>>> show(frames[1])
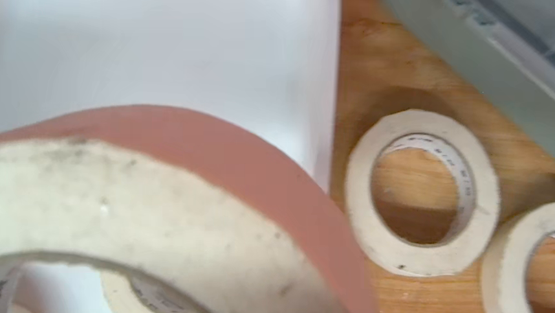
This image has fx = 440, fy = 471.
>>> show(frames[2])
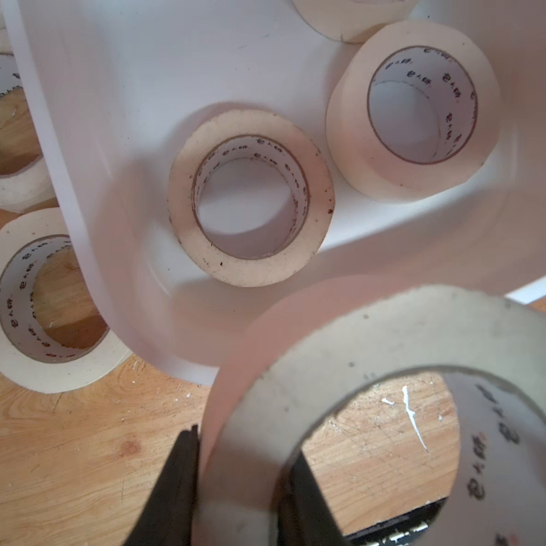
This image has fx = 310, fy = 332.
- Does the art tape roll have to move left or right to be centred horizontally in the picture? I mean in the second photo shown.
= left
